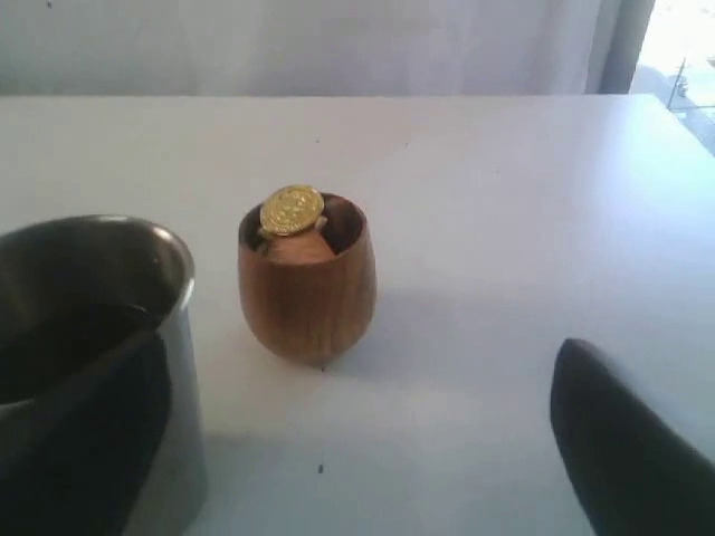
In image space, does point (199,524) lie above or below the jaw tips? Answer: Point (199,524) appears below the jaw tips in the image.
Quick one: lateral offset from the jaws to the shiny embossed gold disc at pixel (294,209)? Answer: 1.3 in to the left, approximately.
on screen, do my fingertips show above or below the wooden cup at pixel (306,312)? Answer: The fingertips appear below the wooden cup at pixel (306,312) in the 2D image.
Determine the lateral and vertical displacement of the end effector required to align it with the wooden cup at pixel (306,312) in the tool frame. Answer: It's 0.9 in to the left and 1.9 in down in the gripper's frame.
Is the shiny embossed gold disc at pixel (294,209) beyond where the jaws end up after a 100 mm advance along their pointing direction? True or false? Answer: true
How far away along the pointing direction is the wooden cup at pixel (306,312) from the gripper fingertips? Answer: Roughly 5.2 in.
